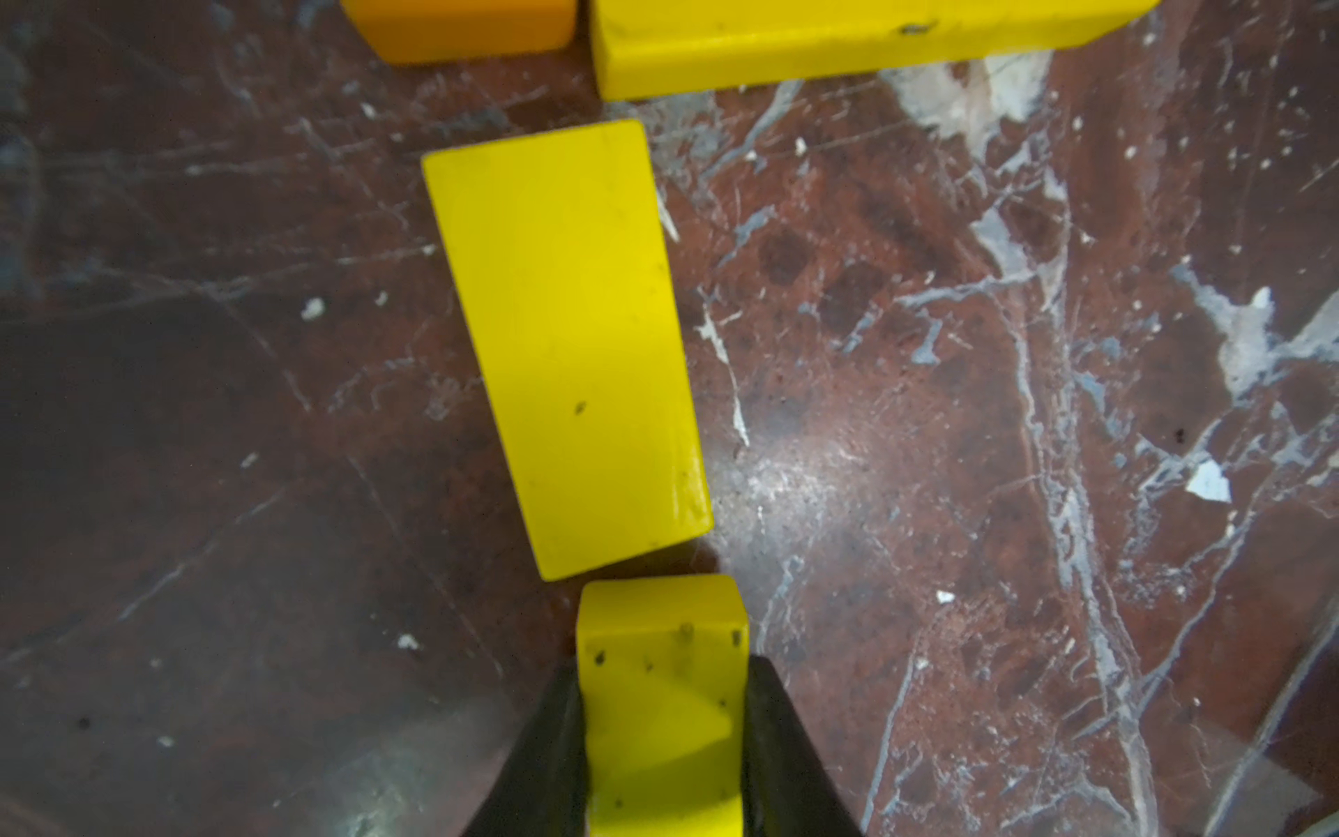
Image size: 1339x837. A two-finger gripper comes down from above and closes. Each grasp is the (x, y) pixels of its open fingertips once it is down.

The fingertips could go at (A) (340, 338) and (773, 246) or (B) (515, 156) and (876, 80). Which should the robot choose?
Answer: A

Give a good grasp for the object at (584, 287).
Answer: [[430, 398], [730, 324]]

